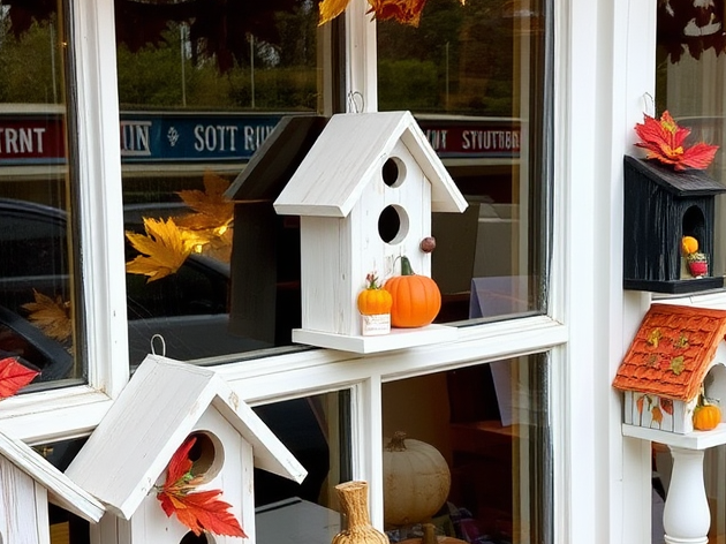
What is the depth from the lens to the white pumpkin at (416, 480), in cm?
140.6
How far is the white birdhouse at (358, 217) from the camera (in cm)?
120.2
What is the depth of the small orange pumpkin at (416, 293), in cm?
121.0
